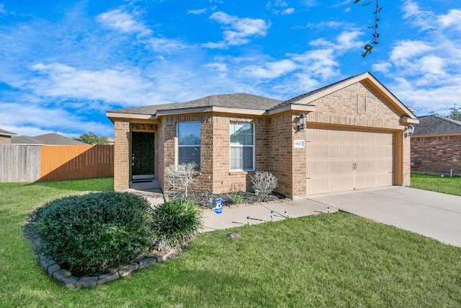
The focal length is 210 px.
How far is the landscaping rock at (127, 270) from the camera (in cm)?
306.2
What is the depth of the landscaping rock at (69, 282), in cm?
278.3
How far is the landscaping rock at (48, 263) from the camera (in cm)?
320.0
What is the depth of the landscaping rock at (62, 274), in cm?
291.4
